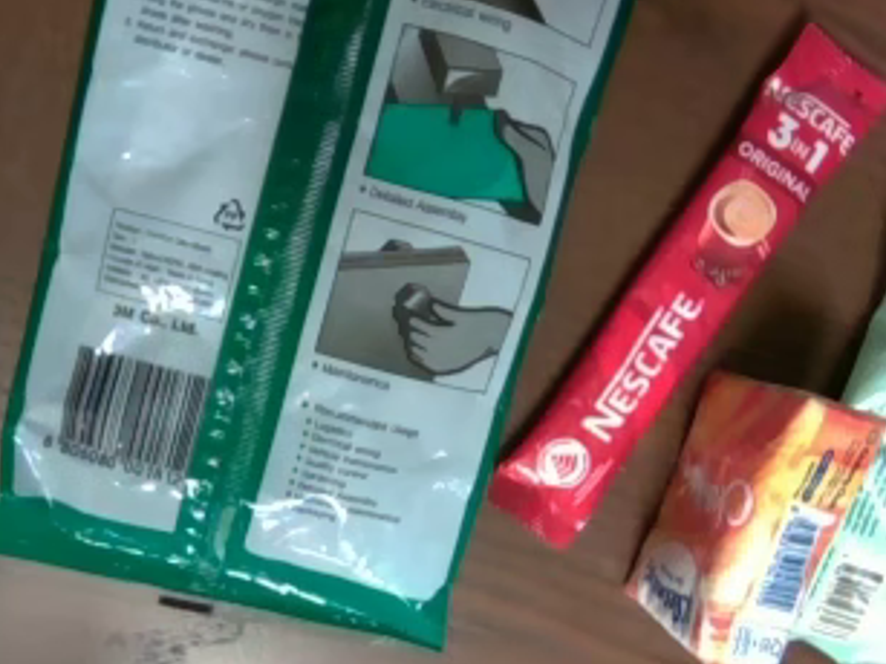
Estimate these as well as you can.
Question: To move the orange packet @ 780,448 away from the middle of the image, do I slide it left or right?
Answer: right

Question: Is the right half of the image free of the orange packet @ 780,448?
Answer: no

